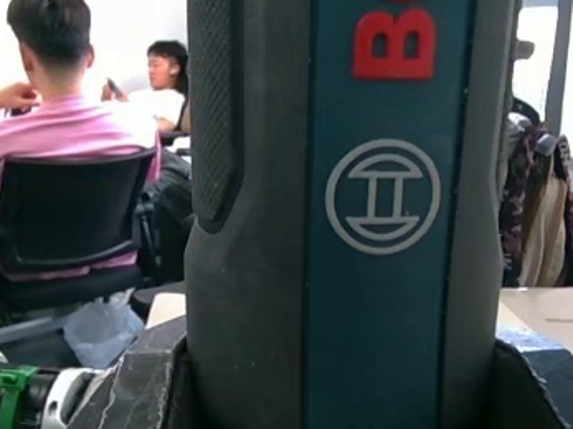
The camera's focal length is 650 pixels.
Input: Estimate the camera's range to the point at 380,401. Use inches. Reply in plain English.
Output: Its depth is about 2.7 in.
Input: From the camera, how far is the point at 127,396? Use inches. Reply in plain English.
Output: Around 2.8 in.
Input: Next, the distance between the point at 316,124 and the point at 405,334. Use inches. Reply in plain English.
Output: I get 0.9 in.
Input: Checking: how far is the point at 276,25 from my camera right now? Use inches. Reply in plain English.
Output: It's roughly 2.4 in from the lens.
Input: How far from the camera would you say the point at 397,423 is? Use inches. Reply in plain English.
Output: Maybe 2.7 in.
